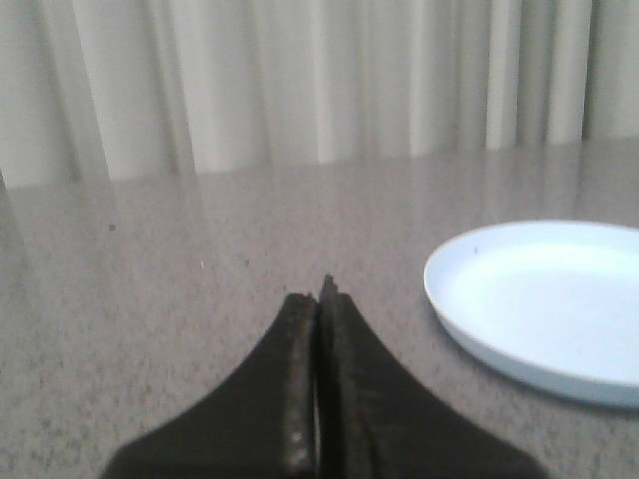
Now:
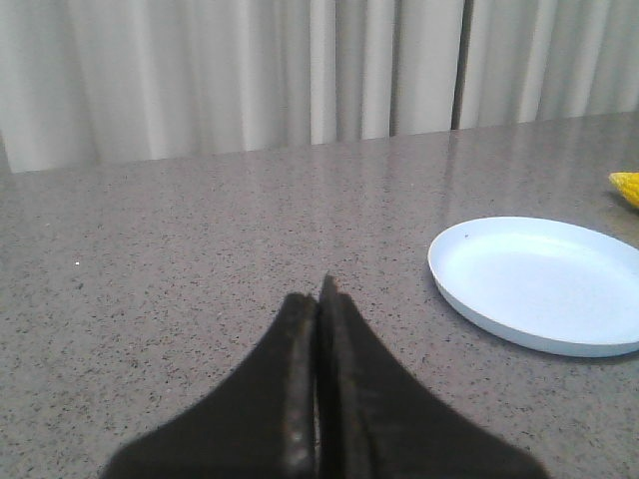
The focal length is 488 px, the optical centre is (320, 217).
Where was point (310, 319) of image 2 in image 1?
on the gripper
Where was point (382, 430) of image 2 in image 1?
on the gripper
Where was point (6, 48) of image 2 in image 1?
[201, 59]
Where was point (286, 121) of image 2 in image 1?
[456, 128]
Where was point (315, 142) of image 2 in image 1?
[489, 150]
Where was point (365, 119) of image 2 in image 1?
[551, 124]
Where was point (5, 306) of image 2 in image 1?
[179, 273]
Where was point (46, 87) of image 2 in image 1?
[231, 96]
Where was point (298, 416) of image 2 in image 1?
on the gripper
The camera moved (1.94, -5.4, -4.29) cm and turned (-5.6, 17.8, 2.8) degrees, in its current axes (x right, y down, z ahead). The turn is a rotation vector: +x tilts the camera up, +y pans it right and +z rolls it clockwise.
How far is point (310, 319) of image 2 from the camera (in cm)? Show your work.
In image 1: it moves with the camera, so can't triangulate
Depth ≈ 10.6 cm
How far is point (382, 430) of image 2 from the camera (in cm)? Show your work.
In image 1: it moves with the camera, so can't triangulate
Depth ≈ 6.5 cm
